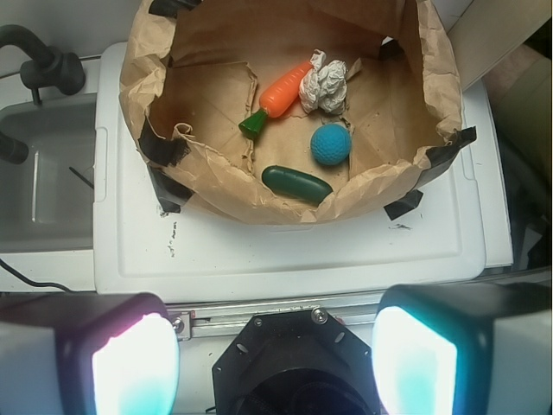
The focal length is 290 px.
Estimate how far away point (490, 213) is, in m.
0.291
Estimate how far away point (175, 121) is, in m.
0.299
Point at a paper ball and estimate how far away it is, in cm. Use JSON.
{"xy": [325, 85], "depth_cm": 26.3}
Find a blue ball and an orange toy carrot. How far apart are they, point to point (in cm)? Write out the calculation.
Blue ball: at (331, 143), depth ≈ 26.9 cm
Orange toy carrot: at (281, 95), depth ≈ 28.0 cm
Difference across the image ≈ 6.9 cm
Depth difference = 28.0 - 26.9 = 1.1 cm
Total distance = sqrt(difference across the image^2 + depth difference^2) = sqrt(6.9^2 + 1.1^2) = 7.0 cm
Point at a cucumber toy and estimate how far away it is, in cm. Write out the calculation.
Location: (296, 183)
Opposite edges: (292, 198), (300, 171)
Span in pixels = sqrt((300 - 292)^2 + (198 - 171)^2) = 28 px
Physical span ≈ 2.7 cm
Depth = focal length * physical span / span in pixels = 290 * 2.7 / 28 = 28.0 cm
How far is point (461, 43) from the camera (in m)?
0.275
